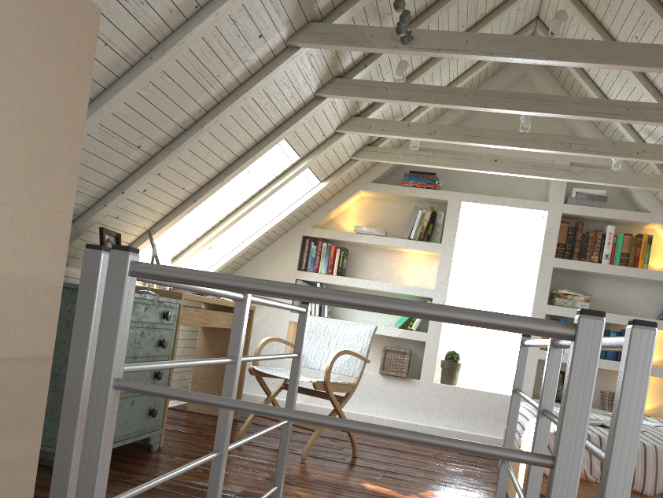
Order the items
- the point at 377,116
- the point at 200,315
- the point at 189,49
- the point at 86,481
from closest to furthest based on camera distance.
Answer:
the point at 86,481 < the point at 189,49 < the point at 200,315 < the point at 377,116

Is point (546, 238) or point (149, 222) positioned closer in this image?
point (149, 222)

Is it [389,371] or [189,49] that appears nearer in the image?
[189,49]

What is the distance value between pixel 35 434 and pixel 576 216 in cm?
412

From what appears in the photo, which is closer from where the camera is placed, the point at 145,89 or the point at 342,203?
the point at 145,89

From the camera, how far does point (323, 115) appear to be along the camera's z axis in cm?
386

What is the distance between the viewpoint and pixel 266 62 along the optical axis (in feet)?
9.91

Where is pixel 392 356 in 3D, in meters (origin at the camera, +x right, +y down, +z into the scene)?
(0.44, 0.78, 5.01)

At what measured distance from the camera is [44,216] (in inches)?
73.4

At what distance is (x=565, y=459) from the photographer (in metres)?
0.85

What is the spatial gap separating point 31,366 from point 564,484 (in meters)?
1.50

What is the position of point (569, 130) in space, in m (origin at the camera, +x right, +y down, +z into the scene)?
(1.73, -0.85, 5.24)

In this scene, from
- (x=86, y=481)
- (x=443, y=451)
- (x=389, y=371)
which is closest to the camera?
(x=86, y=481)

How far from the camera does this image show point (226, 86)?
298 centimetres

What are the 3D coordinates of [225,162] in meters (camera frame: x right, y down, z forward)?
(-0.54, -0.43, 3.58)

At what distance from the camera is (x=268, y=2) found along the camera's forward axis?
2.68m

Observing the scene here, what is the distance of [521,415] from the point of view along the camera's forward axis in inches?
145

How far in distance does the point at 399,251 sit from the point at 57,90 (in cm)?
369

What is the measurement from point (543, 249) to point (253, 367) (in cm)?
229

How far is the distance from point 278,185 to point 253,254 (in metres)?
1.16

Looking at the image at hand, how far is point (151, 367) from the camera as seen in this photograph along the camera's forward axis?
4.25 ft

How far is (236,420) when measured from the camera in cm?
466

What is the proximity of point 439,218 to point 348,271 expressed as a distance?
0.80m
